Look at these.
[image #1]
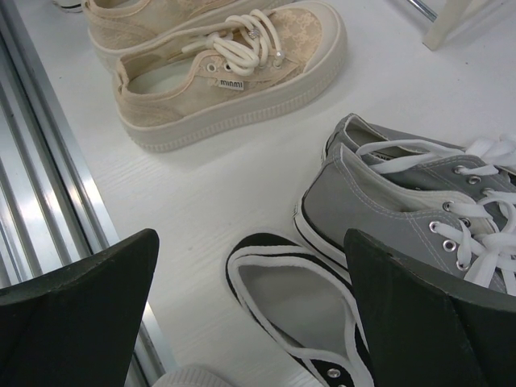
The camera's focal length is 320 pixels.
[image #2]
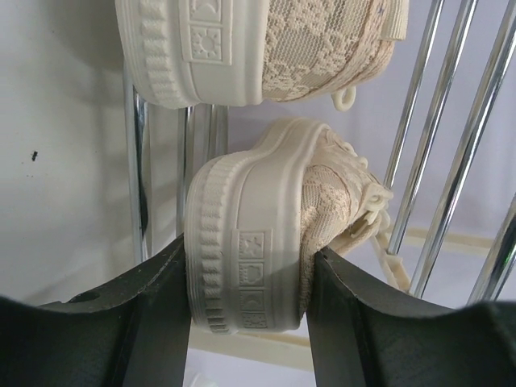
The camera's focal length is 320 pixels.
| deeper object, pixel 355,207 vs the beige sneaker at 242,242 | pixel 355,207 |
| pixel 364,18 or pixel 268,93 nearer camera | pixel 364,18 |
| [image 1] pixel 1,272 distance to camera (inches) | 12 |
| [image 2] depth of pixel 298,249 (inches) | 4 |
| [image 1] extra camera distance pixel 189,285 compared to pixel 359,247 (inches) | 7 |
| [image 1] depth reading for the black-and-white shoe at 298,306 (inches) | 11 |
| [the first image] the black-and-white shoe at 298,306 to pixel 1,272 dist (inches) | 12 |
